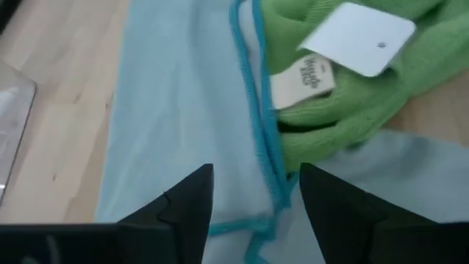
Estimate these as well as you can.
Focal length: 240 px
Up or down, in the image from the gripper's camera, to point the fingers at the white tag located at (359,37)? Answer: Up
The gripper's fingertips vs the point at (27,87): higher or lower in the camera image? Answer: Lower
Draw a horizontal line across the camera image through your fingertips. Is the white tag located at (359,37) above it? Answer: Yes
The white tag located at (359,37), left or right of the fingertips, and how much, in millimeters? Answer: 57 mm to the right
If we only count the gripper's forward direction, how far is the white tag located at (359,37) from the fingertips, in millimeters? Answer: 43 mm
